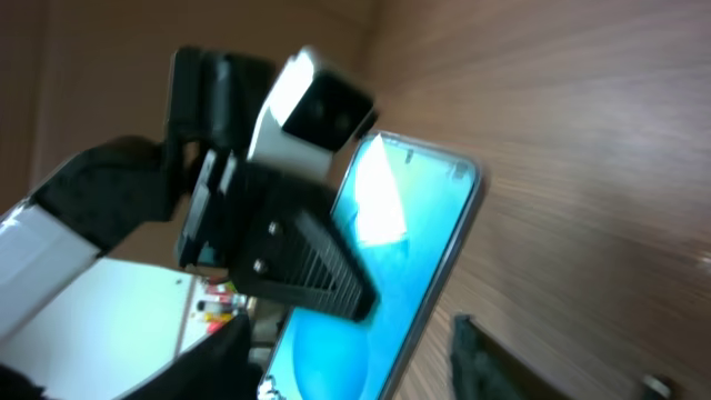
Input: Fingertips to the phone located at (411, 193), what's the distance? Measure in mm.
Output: Close to 74 mm.
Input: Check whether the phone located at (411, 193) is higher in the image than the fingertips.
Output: Yes.
